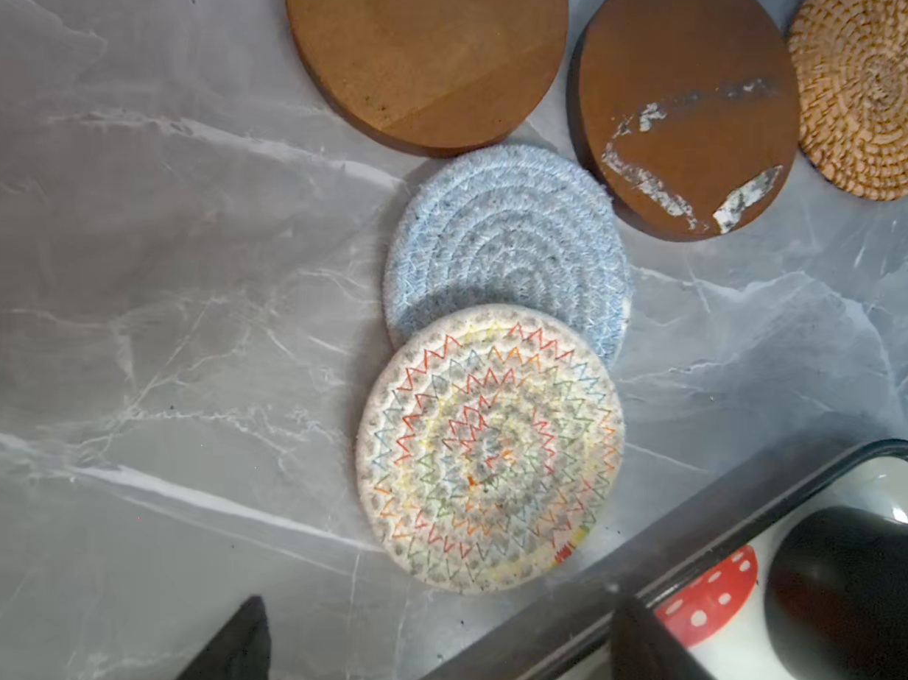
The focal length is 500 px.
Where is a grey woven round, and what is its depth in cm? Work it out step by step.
Location: (507, 241)
Edges: (394, 234), (629, 263)
Size in pixels = √((629 − 394)² + (263 − 234)²) = 237 px
Real size ≈ 9.9 cm
Depth = focal length × real size ÷ size in pixels = 500 × 9.9 ÷ 237 = 20.9 cm
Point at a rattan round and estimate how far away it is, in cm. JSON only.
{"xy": [874, 81], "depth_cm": 24.1}
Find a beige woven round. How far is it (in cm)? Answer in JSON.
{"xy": [488, 447], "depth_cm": 18.9}
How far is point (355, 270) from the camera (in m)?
0.191
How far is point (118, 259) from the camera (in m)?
0.173
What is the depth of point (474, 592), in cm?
19.3
